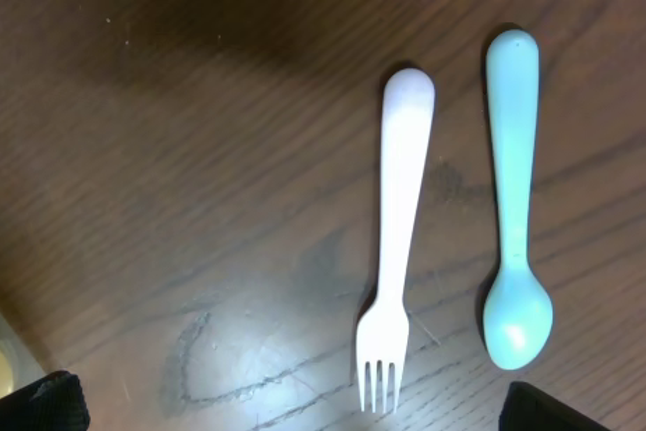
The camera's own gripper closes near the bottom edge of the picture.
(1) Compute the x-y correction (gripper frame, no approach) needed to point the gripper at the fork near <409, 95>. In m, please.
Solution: right: 0.051 metres; up: 0.051 metres
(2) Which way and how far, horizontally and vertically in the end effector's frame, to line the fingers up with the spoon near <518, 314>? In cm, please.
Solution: right: 10.8 centimetres; down: 4.5 centimetres
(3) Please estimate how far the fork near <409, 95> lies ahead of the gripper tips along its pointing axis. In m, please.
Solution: 0.129 metres
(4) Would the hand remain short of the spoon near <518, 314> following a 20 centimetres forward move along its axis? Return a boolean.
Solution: false
